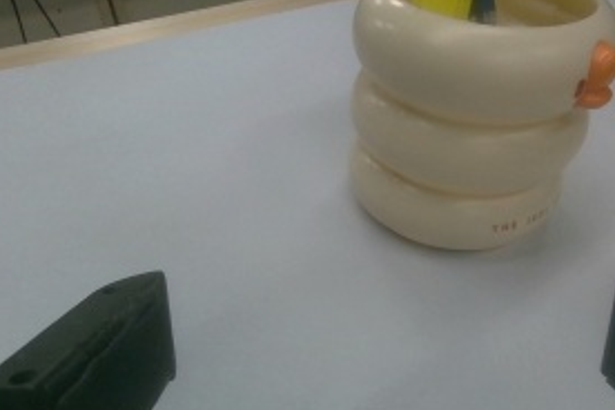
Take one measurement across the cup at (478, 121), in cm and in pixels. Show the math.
Physical size ≈ 9.3 cm
Opposite edges: (353, 121), (587, 121)
Apparent size = 587 − 353 = 234 px
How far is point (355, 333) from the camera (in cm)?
19.3
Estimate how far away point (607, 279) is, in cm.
21.7
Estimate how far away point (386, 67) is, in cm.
17.3
